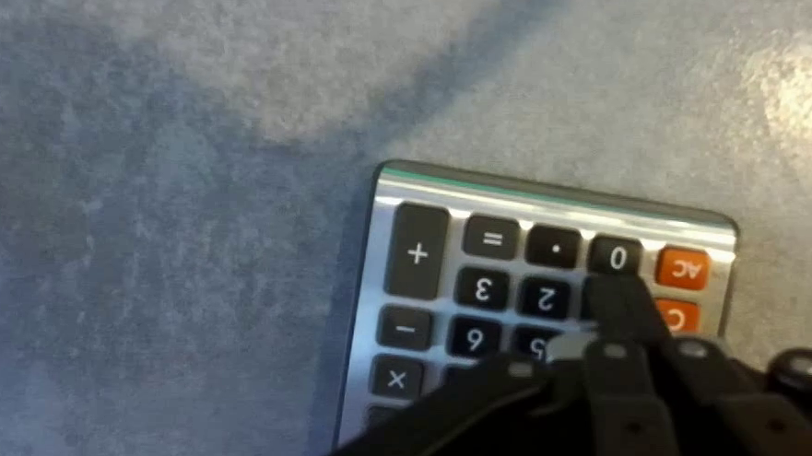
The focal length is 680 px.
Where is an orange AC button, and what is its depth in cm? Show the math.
Position in the image: (682, 271)
Opposite edges: (658, 266), (707, 271)
Span in the image = sqrt((707 - 658)^2 + (271 - 266)^2) = 49 px
Real span ≈ 1.4 cm
Depth = focal length * real span / span in the image = 680 * 1.4 / 49 = 19.4 cm
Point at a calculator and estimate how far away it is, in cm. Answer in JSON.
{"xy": [489, 246], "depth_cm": 18.2}
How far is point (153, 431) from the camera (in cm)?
19.9
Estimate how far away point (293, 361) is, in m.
0.198
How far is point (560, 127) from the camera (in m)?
0.191
